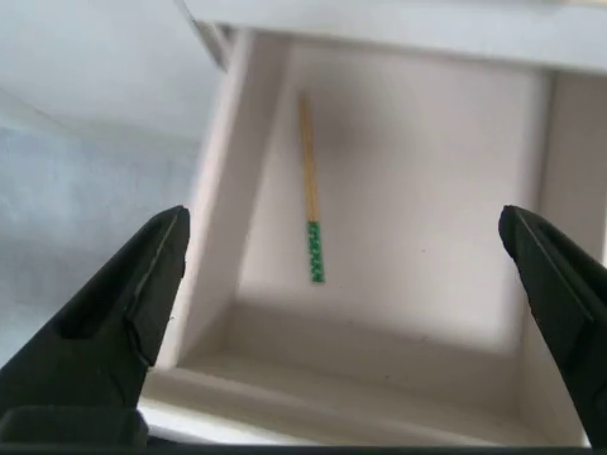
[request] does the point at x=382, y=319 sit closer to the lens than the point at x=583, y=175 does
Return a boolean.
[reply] False
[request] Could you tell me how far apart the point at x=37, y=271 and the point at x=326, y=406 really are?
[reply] ~34.3 inches
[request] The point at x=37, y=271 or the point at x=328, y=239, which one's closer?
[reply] The point at x=328, y=239
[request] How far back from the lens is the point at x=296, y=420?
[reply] ~13.0 inches
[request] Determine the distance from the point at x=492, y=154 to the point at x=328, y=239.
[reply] ~8.3 inches
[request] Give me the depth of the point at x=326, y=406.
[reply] ~14.0 inches
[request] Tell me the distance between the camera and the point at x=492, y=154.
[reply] ~18.2 inches
